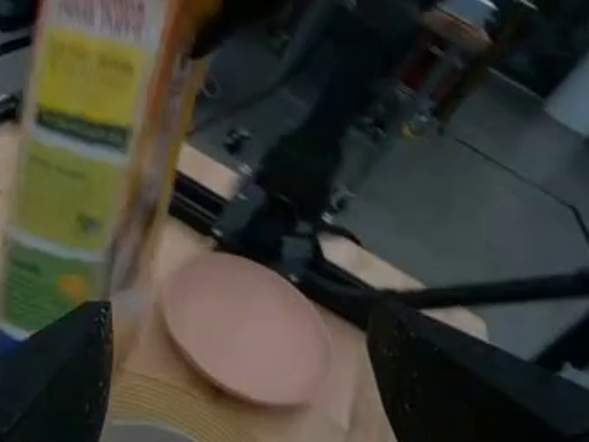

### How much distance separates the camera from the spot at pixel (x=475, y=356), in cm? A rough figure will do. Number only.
9

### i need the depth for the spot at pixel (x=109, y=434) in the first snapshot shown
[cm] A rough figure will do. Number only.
37

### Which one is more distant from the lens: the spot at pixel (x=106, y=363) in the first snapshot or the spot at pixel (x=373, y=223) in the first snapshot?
spot at pixel (x=373, y=223) in the first snapshot

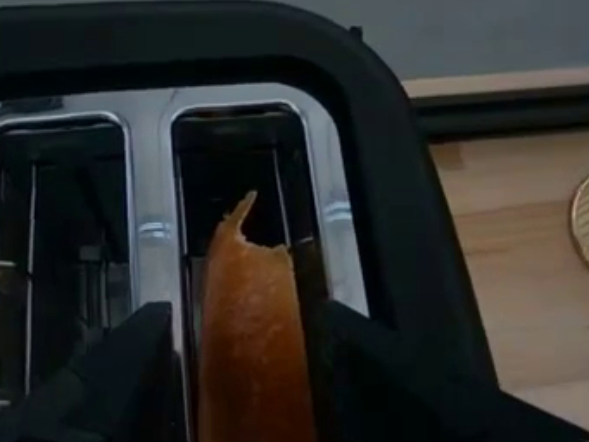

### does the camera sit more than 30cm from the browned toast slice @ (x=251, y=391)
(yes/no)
No.

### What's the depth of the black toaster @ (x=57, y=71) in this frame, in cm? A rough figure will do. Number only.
13

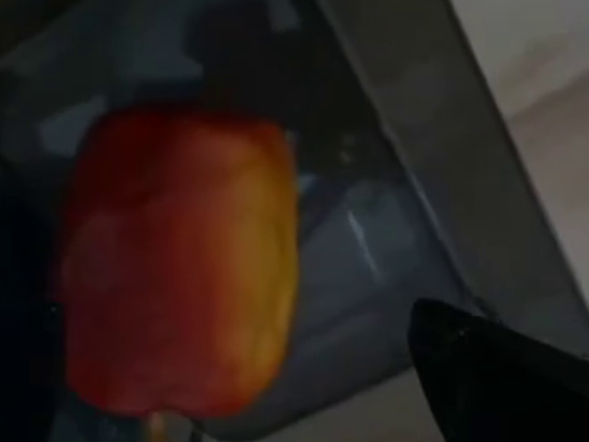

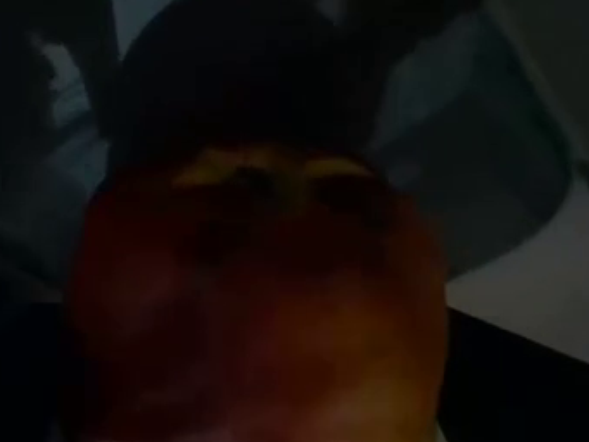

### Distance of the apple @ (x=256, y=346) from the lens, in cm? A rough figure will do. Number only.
7

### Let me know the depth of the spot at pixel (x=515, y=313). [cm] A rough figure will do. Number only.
17

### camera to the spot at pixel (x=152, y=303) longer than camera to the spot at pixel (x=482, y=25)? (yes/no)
No.

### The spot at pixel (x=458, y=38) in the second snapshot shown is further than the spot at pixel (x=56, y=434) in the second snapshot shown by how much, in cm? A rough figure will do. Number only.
138

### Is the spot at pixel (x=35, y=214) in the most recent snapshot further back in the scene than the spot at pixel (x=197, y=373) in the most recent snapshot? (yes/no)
Yes.

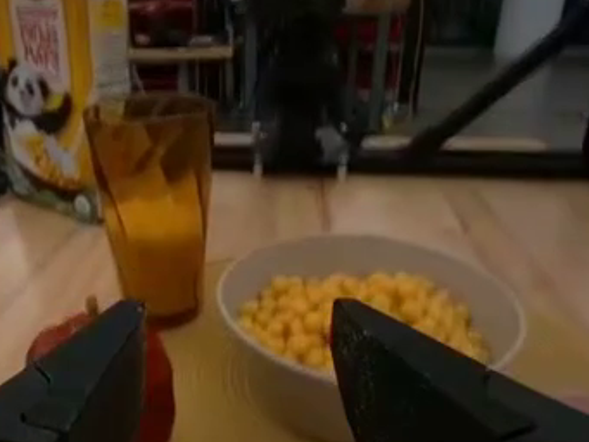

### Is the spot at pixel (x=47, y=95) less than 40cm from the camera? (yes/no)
No.

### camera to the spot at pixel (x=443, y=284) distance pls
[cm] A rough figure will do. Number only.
39

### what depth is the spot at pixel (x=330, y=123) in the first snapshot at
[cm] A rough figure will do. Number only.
63

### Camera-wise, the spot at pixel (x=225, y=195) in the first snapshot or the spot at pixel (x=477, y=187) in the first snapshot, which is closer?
spot at pixel (x=225, y=195) in the first snapshot

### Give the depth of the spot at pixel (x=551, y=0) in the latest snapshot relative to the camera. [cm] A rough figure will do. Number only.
542

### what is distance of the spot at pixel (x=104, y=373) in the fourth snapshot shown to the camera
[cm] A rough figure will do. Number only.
8

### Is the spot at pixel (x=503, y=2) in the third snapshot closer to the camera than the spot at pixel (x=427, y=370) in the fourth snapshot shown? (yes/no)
No.

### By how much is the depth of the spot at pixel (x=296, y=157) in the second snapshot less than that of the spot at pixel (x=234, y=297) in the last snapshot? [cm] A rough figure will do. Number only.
22

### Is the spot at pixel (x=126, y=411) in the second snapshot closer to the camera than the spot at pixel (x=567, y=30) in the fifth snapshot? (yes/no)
Yes.

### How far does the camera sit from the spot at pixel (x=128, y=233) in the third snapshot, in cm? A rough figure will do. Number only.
14

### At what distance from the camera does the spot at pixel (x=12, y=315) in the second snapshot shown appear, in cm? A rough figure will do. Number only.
13

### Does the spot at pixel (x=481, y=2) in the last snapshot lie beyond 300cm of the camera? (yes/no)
Yes.

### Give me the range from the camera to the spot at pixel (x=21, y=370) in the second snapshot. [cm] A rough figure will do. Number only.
13

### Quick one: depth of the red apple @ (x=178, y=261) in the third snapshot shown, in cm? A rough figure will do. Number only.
14

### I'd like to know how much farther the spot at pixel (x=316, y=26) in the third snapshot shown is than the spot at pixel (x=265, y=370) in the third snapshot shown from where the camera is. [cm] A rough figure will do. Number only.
4

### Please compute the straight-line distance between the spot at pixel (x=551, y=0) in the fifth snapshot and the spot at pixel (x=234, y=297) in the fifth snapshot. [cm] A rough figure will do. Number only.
590

